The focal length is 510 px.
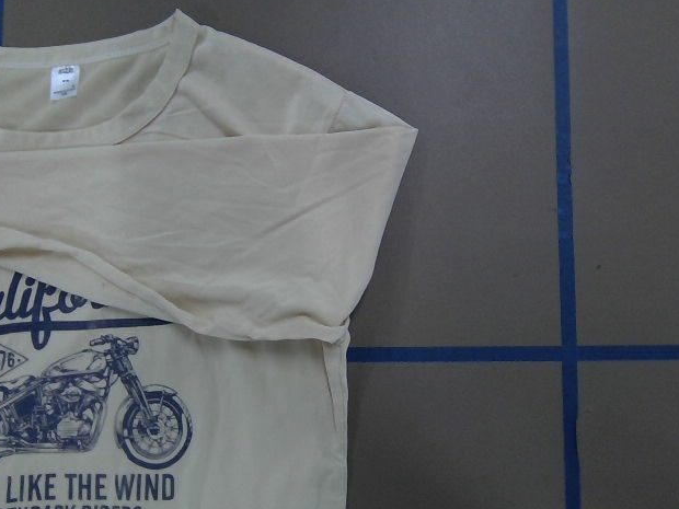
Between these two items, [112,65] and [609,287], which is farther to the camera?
[112,65]

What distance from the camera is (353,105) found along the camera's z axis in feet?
1.129

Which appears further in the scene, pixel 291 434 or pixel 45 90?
pixel 45 90

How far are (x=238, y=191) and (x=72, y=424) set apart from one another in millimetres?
192

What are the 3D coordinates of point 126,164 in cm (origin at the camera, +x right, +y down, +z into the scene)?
(-14.7, -6.2, 35.0)

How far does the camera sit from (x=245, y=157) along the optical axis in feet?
1.130

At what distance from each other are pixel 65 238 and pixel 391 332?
0.758 ft

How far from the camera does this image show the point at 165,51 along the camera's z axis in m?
0.356

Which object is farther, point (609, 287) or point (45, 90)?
point (45, 90)

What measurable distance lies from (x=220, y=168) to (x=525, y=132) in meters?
0.208

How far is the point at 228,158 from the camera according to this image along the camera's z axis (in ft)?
1.133

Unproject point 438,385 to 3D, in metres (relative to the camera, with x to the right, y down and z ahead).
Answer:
(0.066, 0.087, 0.335)

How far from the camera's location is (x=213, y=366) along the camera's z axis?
336mm

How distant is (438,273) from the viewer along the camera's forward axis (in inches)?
13.37

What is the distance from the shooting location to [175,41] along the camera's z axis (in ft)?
1.166

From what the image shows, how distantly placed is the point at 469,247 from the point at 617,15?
0.191m

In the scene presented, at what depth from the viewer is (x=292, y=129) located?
34.7cm

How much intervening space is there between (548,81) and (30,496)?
0.448 metres

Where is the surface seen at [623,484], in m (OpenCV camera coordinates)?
(0.184, 0.149, 0.327)

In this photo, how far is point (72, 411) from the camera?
341 millimetres

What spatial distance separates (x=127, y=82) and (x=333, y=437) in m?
0.282
